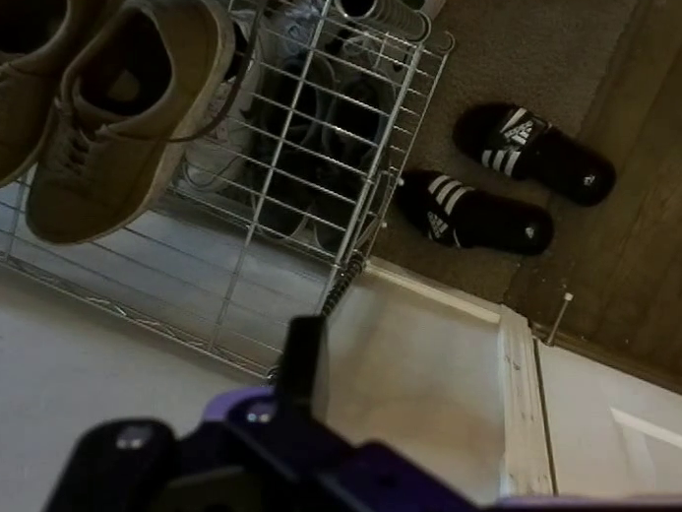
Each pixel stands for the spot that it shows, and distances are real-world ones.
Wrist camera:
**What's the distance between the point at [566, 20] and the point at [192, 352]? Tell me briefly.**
About 725 millimetres.

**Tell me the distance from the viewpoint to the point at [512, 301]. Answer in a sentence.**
It's 1184 millimetres away.

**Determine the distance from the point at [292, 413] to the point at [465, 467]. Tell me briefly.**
About 680 millimetres apart.

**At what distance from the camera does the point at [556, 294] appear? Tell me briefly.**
1167 millimetres, roughly.

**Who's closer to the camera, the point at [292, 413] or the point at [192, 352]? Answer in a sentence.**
The point at [292, 413] is closest.

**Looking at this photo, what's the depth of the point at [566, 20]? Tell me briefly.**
1049 millimetres.

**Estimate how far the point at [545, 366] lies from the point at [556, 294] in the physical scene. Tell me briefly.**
Roughly 190 millimetres.

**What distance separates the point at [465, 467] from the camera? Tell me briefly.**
Around 752 millimetres.

